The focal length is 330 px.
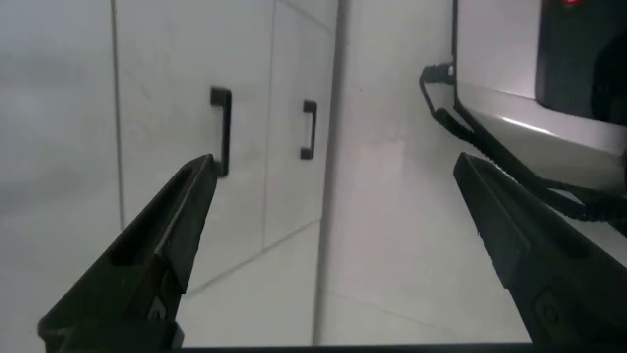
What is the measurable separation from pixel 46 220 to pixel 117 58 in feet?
0.467

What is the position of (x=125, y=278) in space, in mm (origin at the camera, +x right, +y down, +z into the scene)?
(-42, 23, 73)

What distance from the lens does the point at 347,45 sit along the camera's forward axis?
29.10 inches

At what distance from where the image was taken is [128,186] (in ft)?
0.982

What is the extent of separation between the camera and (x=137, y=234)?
0.281 feet

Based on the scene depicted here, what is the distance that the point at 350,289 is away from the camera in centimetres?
80.2

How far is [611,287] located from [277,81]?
0.465m

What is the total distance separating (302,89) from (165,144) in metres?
0.283

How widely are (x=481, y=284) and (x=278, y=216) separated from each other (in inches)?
18.19

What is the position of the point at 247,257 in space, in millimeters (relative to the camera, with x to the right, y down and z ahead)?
(-96, 118, 476)

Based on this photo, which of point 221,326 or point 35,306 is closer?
point 35,306

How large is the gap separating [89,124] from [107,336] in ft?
0.844

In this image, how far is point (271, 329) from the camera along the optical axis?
570 millimetres

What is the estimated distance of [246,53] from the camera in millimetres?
419

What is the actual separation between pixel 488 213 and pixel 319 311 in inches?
32.09

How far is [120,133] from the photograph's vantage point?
0.941ft

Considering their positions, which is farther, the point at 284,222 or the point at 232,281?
the point at 284,222

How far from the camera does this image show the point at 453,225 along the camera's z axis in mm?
688

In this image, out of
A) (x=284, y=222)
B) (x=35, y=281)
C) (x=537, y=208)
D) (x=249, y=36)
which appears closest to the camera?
(x=537, y=208)

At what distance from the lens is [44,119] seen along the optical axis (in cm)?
23.6

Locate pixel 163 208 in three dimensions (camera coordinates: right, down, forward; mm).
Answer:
(-44, 9, 96)

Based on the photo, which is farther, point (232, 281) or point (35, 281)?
point (232, 281)

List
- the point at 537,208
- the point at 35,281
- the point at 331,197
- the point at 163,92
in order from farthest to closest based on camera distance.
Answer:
the point at 331,197, the point at 163,92, the point at 35,281, the point at 537,208
